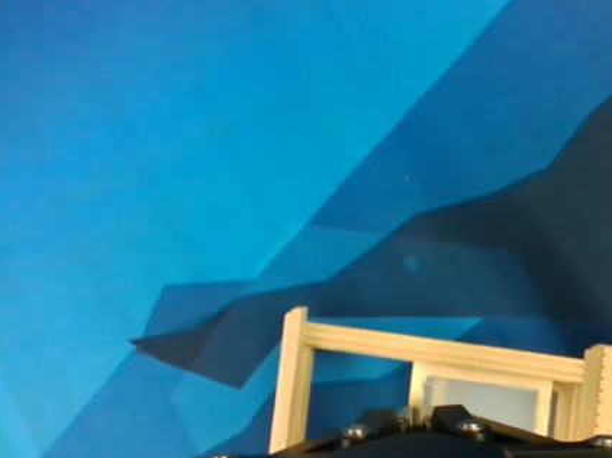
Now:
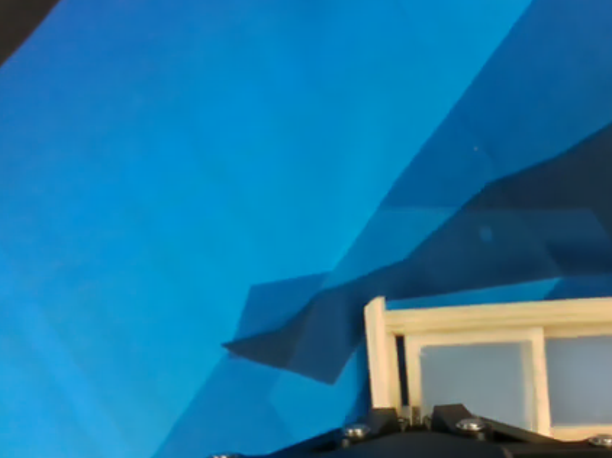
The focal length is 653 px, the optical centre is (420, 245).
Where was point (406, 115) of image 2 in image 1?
[346, 133]
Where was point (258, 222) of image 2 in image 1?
[184, 221]
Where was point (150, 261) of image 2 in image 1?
[71, 246]
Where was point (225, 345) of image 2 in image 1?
[133, 341]
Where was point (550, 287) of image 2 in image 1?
[468, 326]
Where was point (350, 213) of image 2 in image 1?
[277, 225]
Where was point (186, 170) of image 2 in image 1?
[118, 159]
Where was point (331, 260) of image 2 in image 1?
[252, 268]
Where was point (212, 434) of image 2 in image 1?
[113, 428]
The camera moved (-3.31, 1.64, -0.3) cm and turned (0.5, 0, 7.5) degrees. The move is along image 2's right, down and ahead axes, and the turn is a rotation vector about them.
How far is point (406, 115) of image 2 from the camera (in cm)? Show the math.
In image 1: (346, 133)
Lens distortion: small
With the camera's turn undone = (346, 133) rotated by (-0.5, 0, -7.5) degrees = (333, 149)
Shift in x = 333 − 406 = -73 px
Pixels from centre = 333 − 420 = -87 px
Depth = (focal length × move right − pixels from centre × move ahead) / shift = (653 × (-3.31) − (-87) × (-0.3)) / (-73) = (-2161.43 − 26.1) / (-73) = -2187.53 / (-73) = 30.0 cm
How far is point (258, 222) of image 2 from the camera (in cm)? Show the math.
In image 1: (184, 221)
Lens distortion: small
With the camera's turn undone = (184, 221) rotated by (-0.5, 0, -7.5) degrees = (183, 258)
Shift in x = 183 − 258 = -75 px
Pixels from centre = 183 − 420 = -237 px
Depth = (focal length × move right − pixels from centre × move ahead) / shift = (653 × (-3.31) − (-237) × (-0.3)) / (-75) = (-2161.43 − 71.1) / (-75) = -2232.53 / (-75) = 29.8 cm
